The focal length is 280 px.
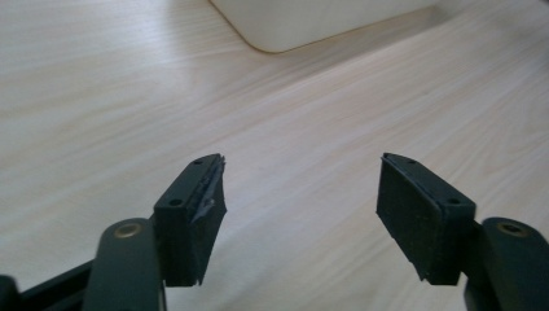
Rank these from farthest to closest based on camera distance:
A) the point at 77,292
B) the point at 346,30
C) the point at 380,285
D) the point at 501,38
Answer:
the point at 501,38 > the point at 346,30 > the point at 380,285 > the point at 77,292

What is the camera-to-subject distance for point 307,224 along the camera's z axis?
0.540ft

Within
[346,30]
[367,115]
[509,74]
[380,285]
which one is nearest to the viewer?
[380,285]

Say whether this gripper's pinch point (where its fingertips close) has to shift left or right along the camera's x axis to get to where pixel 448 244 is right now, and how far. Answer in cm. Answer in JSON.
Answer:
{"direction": "right", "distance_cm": 3.4}

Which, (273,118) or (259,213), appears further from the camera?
(273,118)

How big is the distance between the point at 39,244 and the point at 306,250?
0.133 m

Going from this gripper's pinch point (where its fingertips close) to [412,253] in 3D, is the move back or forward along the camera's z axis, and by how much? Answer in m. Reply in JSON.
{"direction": "back", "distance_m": 0.033}

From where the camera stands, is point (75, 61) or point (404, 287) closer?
point (404, 287)

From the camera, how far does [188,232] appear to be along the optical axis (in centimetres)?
7.0

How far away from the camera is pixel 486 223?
0.218ft

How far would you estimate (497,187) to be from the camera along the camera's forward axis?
0.685 ft

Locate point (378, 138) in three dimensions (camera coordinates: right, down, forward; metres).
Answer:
(0.078, -0.013, 0.211)

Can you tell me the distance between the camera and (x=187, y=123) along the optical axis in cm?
18.4

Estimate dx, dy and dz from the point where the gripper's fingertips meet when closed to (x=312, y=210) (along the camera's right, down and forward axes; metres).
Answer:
(0.013, 0.026, 0.056)

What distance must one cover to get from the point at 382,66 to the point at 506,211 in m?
0.150

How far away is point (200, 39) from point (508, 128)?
0.910 feet

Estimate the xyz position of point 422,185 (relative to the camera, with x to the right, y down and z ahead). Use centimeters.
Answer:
(4.1, 0.8, 7.8)

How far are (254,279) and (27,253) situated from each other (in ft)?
0.353

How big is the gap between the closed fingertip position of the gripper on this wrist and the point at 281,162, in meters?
0.070

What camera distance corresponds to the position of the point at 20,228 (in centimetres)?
13.5

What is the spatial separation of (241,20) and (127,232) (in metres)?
0.197

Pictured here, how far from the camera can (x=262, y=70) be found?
223 mm

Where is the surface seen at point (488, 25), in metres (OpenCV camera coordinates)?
(0.267, -0.163, 0.348)

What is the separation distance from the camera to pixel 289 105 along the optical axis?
0.686 ft

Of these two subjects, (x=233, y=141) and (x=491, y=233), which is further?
(x=233, y=141)

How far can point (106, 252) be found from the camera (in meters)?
0.061

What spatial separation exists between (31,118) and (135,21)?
0.108 metres
